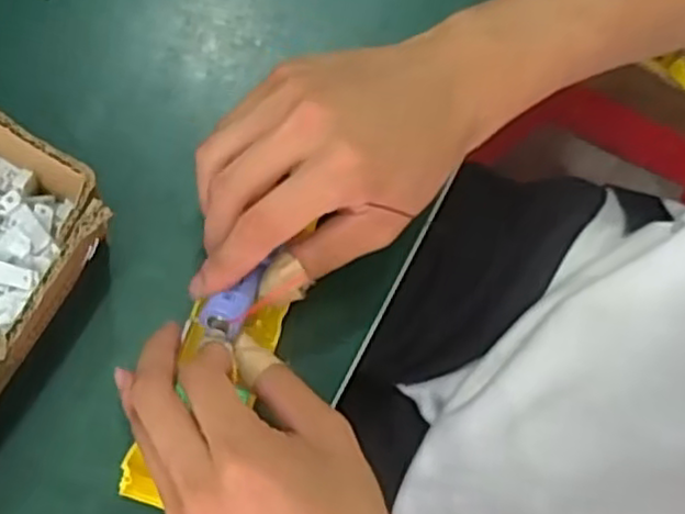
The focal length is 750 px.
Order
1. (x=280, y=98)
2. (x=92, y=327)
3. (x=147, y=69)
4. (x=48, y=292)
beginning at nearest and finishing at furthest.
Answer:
(x=48, y=292), (x=280, y=98), (x=92, y=327), (x=147, y=69)

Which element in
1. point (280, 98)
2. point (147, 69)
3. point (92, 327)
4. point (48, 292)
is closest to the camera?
point (48, 292)

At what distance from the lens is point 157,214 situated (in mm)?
374

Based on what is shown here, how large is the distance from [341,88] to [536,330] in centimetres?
20.3

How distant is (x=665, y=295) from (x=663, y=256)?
0.086 feet

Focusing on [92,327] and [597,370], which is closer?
[92,327]

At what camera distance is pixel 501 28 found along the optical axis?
344 mm

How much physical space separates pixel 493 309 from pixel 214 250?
20.9cm

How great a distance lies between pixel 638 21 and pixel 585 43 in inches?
1.32

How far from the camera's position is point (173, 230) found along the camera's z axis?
0.38m

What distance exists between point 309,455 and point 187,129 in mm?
189

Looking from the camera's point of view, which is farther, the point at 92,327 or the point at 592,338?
the point at 592,338

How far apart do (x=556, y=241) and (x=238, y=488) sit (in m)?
0.28

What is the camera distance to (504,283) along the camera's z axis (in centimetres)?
46.4

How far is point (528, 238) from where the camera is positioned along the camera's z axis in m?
0.47

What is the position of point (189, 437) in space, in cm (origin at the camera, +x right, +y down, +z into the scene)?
(-5.8, 6.8, 27.5)

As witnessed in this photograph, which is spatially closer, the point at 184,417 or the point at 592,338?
the point at 184,417

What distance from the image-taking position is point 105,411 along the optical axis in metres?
0.35

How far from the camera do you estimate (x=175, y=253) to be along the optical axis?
0.37 meters

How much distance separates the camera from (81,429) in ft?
1.14

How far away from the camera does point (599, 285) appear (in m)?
0.44

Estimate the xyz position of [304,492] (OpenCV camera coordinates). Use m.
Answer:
(-0.015, 0.087, 0.274)

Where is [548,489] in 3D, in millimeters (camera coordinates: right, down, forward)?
(99, 115, 391)
